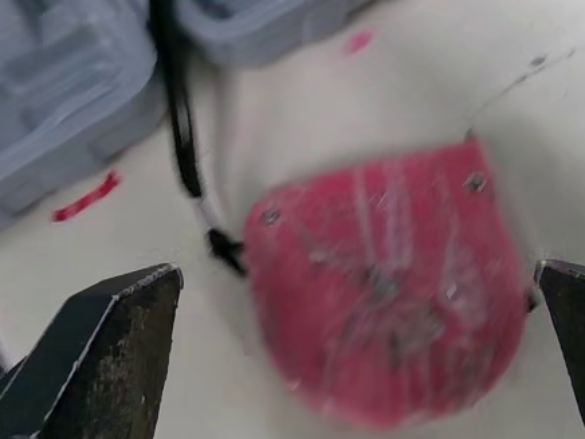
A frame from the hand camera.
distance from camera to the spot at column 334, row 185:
120 mm
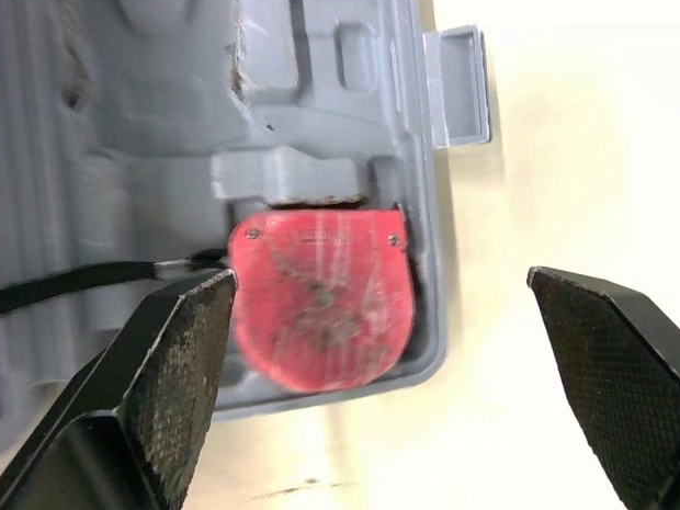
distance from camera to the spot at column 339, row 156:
149 mm
